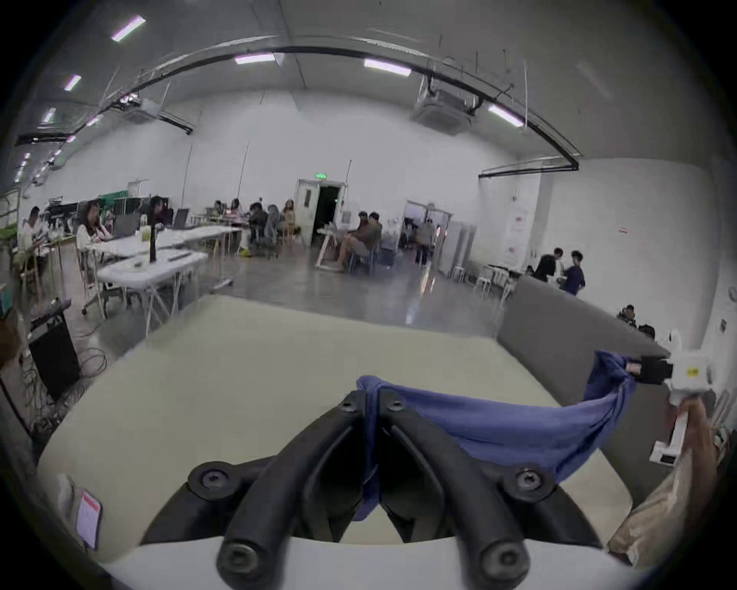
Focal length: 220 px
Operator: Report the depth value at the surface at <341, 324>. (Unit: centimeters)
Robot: Around 120.9 centimeters
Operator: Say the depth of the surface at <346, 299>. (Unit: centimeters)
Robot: Around 311.5 centimeters
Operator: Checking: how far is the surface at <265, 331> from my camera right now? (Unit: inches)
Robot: Around 38.0 inches
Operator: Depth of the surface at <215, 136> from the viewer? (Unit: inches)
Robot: Around 191.2 inches
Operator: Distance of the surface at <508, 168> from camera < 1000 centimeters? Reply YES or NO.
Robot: YES
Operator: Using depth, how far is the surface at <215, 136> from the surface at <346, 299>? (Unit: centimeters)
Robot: Around 750.2 centimeters
